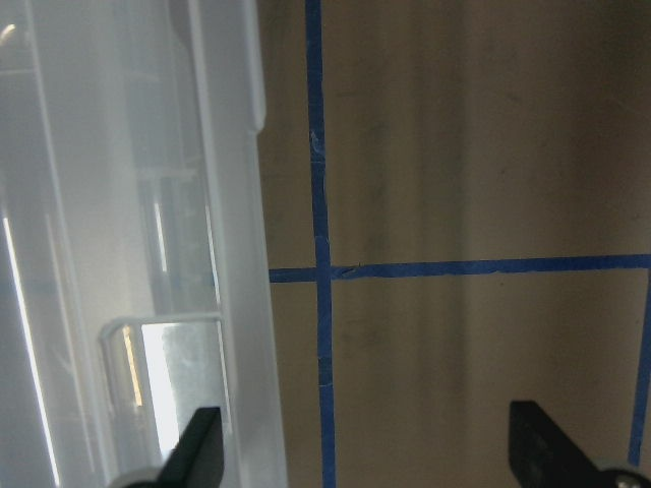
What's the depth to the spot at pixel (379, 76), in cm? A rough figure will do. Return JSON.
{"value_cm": 30}
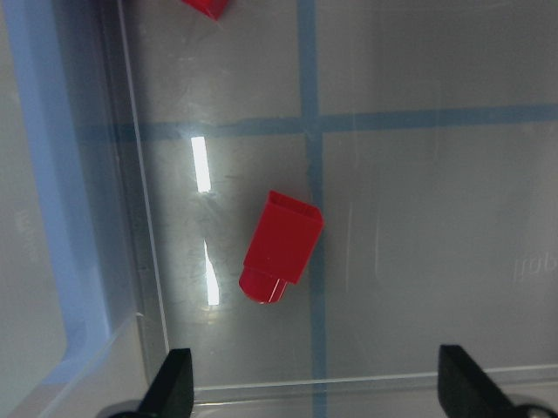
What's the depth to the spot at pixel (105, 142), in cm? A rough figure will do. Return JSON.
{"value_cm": 23}
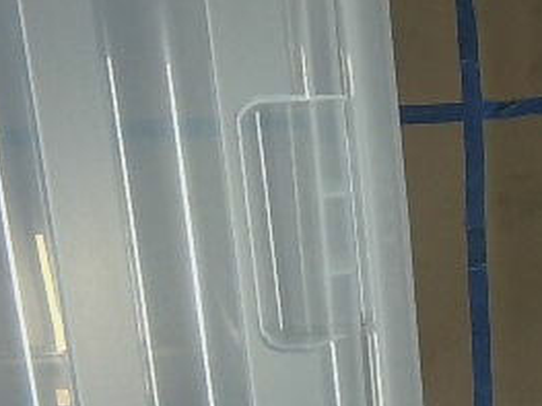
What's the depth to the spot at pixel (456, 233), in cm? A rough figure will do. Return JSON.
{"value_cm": 50}
